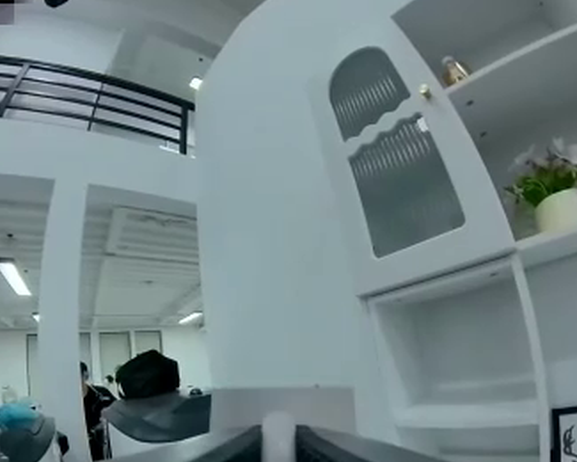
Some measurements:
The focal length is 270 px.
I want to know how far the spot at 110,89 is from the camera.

227cm.

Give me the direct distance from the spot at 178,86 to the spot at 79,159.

244cm.

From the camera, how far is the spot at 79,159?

156cm.

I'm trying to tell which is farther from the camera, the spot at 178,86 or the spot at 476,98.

The spot at 178,86.

